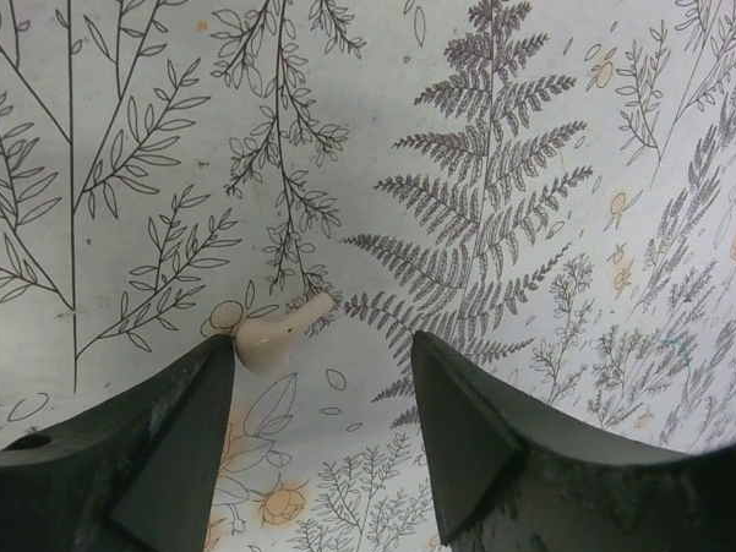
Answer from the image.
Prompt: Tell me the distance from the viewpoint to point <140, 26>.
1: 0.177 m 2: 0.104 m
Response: 2: 0.104 m

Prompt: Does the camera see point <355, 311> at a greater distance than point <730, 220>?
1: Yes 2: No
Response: 2: No

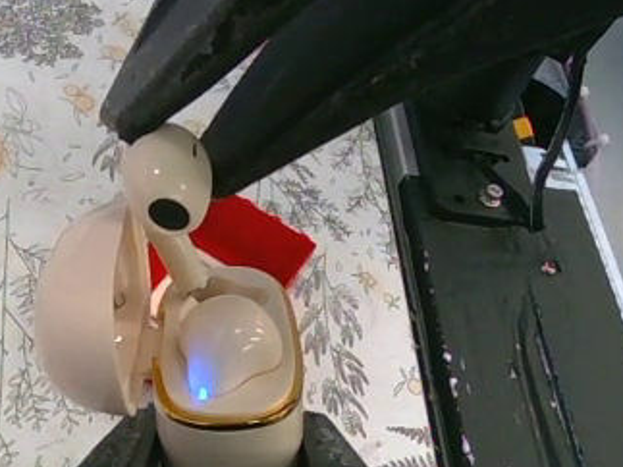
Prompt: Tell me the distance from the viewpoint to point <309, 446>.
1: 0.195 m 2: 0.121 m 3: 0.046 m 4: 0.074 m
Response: 2: 0.121 m

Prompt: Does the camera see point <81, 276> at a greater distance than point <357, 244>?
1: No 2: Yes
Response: 1: No

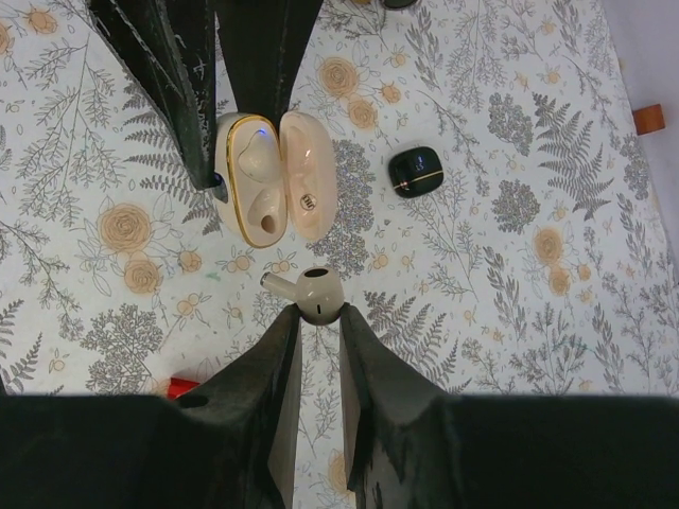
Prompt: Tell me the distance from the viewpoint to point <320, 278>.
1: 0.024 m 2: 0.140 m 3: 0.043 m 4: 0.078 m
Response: 2: 0.140 m

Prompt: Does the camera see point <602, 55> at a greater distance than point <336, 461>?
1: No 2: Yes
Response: 2: Yes

